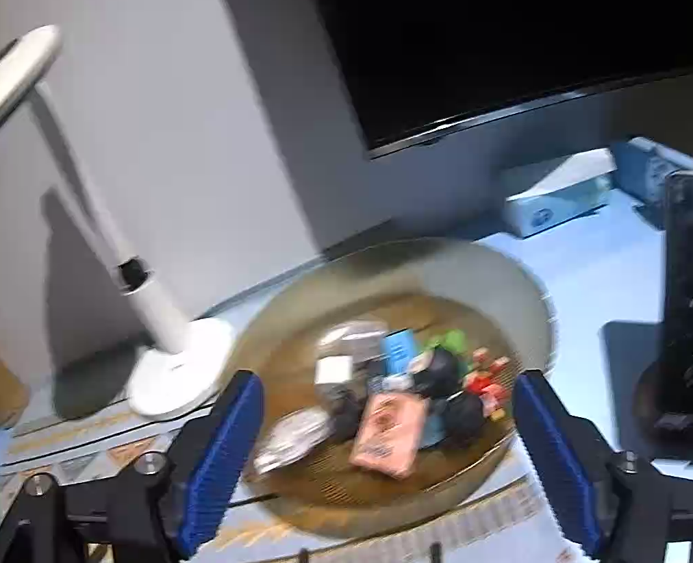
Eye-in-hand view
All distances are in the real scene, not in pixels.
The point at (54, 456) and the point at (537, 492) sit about 56.5 cm from each other.
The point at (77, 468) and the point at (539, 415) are 53.1 cm apart.
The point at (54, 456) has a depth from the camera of 43.3 cm.
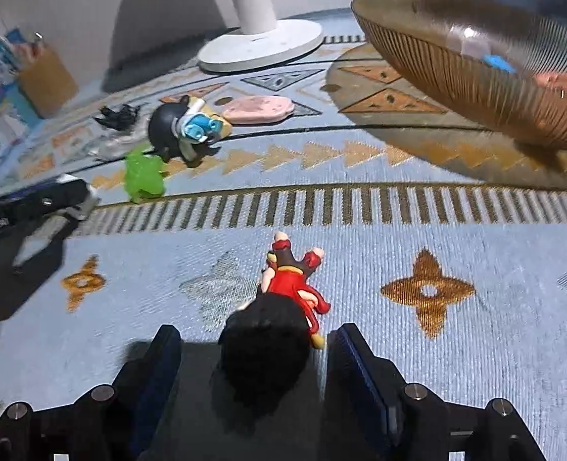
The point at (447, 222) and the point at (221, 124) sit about 15.3 cm from each other.
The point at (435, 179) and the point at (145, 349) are 18.4 cm apart.
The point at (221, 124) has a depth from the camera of 20.0 cm.
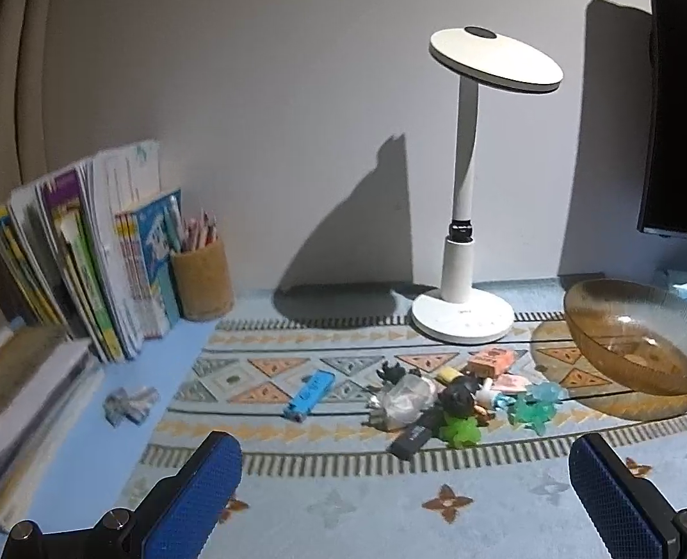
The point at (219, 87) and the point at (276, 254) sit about 30.2 cm from each other.
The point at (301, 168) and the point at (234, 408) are 37.5 cm apart.
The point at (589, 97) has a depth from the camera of 51.2 cm.
